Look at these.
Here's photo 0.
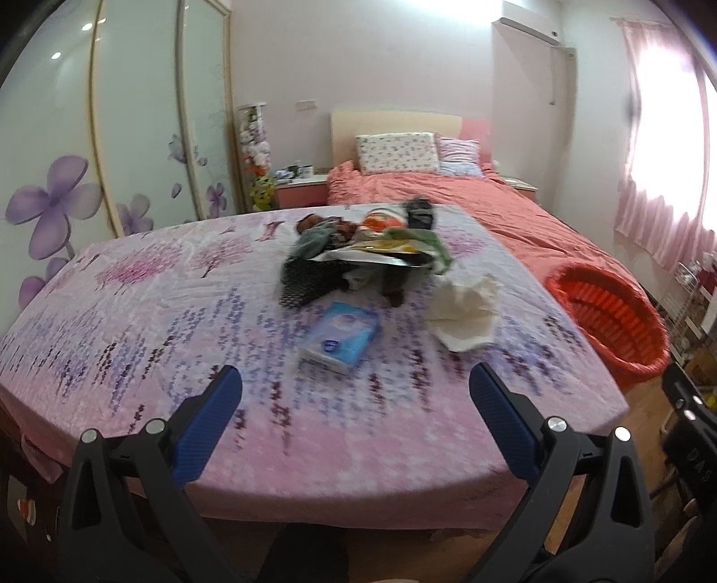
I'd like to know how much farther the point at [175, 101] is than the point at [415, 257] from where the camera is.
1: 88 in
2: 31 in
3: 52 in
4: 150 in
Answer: 2
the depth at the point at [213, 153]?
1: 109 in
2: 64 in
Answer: 2
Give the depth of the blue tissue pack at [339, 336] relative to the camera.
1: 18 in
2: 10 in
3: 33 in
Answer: 2
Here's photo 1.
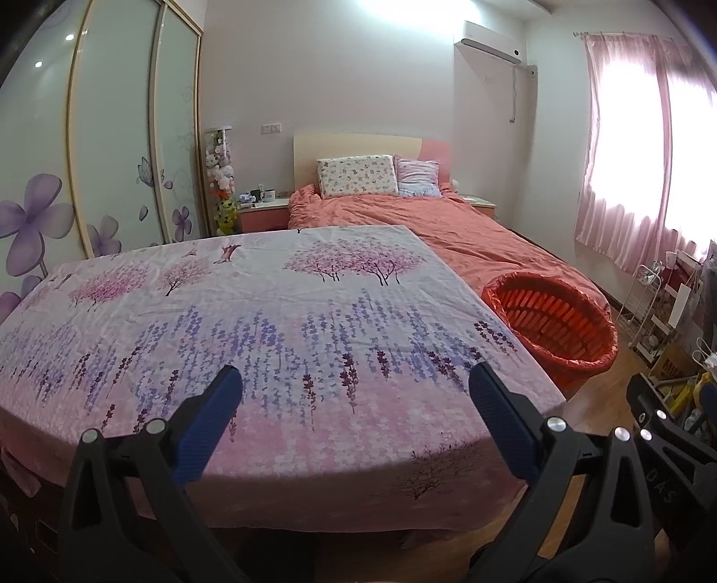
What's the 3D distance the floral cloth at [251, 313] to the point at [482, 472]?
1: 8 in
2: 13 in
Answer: 2
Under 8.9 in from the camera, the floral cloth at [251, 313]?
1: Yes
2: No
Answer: 2
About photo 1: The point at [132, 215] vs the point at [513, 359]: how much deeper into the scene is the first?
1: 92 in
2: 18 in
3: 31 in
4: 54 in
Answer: 3
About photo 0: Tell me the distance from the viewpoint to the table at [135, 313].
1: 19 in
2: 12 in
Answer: 2
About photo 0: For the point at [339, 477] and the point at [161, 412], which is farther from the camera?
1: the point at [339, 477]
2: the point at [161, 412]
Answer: 2
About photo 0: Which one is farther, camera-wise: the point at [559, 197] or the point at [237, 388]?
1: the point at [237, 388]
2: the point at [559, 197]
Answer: 2
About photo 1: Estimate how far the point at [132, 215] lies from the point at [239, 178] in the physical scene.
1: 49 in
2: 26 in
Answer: 1
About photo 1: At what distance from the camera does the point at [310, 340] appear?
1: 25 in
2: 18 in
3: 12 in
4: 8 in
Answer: 3
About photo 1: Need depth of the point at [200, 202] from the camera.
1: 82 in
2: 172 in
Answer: 1
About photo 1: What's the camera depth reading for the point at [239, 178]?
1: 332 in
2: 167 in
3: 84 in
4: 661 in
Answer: 3
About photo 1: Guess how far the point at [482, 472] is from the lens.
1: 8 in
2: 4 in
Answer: 1
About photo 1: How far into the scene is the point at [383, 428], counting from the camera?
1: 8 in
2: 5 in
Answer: 1
